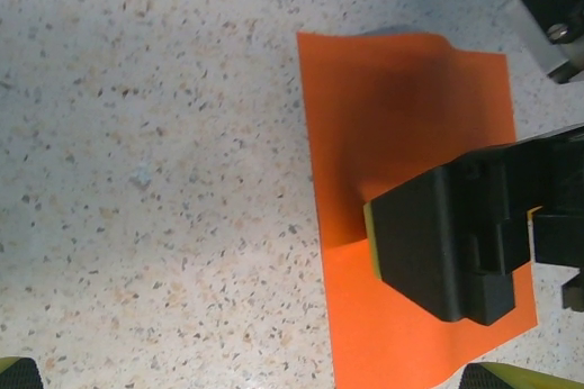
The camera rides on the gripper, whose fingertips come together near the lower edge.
Find: distance between gripper tips and the orange paper at [398, 105]. Use m.
Answer:
0.196 meters
